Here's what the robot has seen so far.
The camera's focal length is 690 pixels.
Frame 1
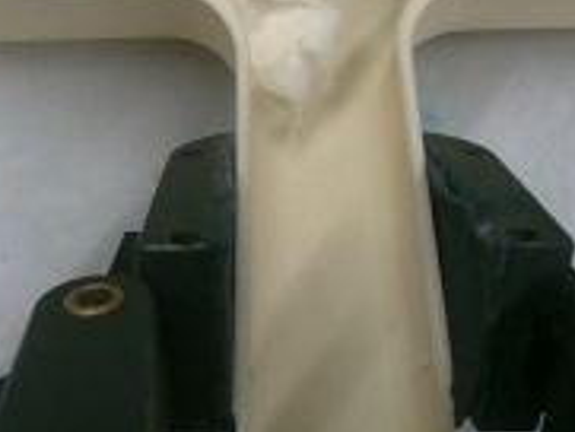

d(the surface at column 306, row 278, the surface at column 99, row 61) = 6.2 cm
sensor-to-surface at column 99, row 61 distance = 13.1 cm
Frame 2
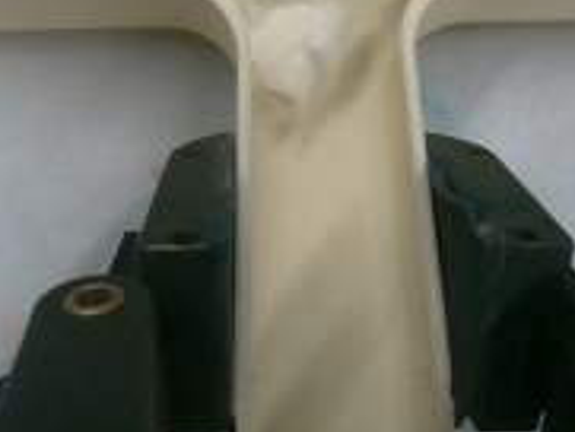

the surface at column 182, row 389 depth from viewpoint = 7.9 cm
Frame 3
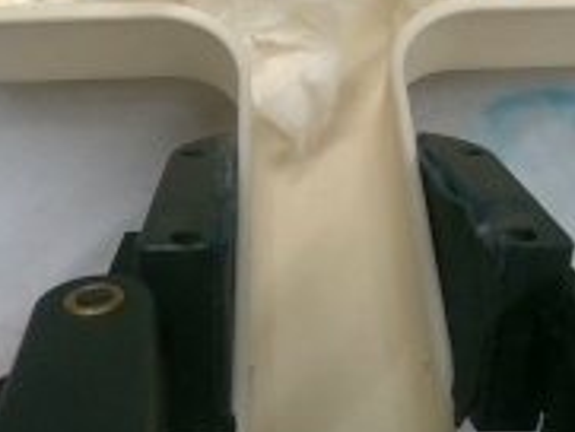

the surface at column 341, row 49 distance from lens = 11.2 cm
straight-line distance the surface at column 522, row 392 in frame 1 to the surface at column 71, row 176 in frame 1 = 8.6 cm
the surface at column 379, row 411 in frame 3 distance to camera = 9.3 cm
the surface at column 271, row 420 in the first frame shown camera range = 9.2 cm
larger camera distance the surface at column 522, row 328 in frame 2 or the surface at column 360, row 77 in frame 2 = The surface at column 360, row 77 in frame 2
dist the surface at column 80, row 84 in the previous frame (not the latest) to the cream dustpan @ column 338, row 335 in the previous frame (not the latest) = 6.5 cm
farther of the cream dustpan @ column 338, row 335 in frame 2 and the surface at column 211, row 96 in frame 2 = The surface at column 211, row 96 in frame 2
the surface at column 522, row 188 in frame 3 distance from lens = 8.7 cm
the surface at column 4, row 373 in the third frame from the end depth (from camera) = 11.7 cm
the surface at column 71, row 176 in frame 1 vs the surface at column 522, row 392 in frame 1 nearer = The surface at column 522, row 392 in frame 1
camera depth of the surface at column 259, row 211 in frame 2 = 10.4 cm
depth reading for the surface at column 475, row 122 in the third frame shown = 14.7 cm
